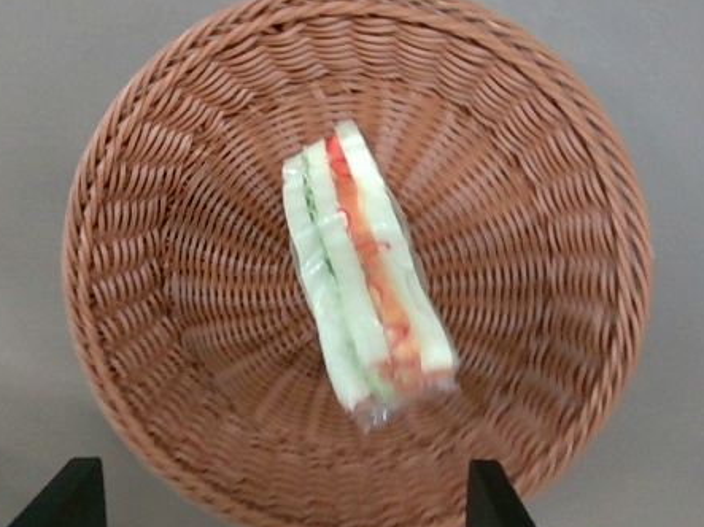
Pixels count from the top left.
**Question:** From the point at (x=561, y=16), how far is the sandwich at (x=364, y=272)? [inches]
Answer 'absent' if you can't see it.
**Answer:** ~7.0 inches

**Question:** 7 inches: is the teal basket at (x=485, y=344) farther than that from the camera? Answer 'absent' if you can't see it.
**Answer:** absent

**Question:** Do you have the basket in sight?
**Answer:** yes

